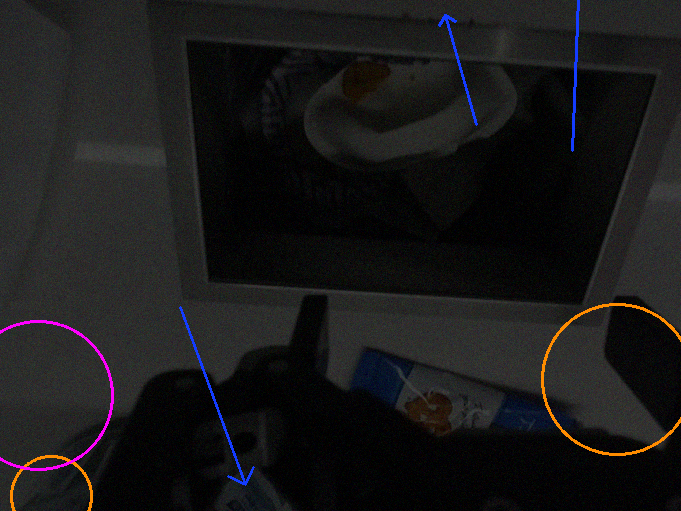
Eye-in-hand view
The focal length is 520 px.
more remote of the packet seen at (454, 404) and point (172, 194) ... The packet seen at (454, 404).
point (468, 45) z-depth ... 0.268 m.
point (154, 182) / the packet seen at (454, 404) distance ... 0.258 m.
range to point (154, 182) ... 0.324 m.
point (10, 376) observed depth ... 0.415 m.
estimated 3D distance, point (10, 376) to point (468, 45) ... 0.406 m.
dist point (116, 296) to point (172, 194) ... 0.097 m.
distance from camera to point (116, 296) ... 0.369 m.
